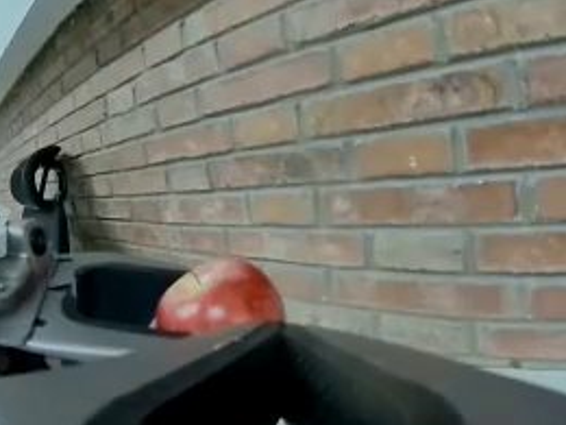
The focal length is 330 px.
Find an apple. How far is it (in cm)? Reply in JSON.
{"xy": [225, 293], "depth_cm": 18.0}
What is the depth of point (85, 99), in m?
0.688
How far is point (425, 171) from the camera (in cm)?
33.8
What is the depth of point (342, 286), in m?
0.426
